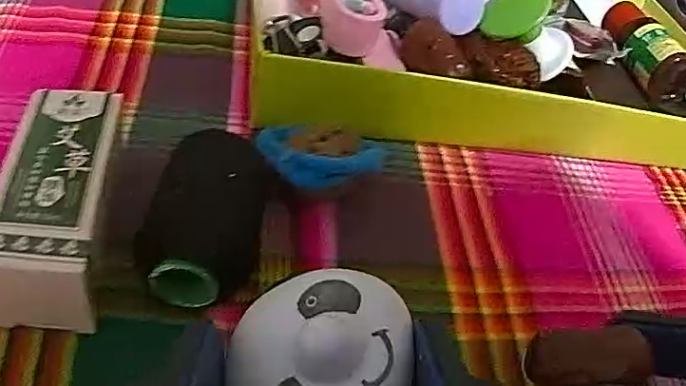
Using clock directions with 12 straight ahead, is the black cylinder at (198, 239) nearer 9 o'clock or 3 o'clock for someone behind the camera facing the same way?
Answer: 9 o'clock.
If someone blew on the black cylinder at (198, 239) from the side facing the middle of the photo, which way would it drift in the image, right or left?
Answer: Left.
